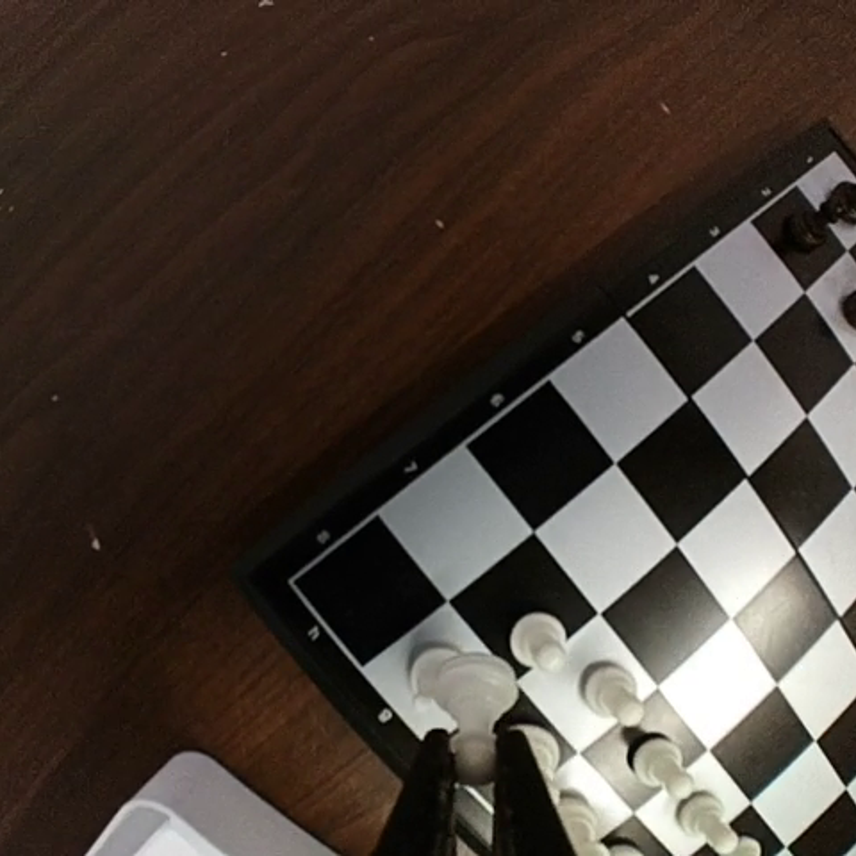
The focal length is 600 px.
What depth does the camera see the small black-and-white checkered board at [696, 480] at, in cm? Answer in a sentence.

From the viewpoint of this photo, the small black-and-white checkered board at [696, 480] is 17 cm away.

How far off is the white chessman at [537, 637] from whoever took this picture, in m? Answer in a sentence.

The camera is separated from the white chessman at [537, 637] by 0.16 m.

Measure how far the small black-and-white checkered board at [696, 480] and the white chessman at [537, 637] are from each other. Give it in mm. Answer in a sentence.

The white chessman at [537, 637] lies at a distance from the small black-and-white checkered board at [696, 480] of about 67 mm.

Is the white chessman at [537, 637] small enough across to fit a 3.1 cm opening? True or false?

true

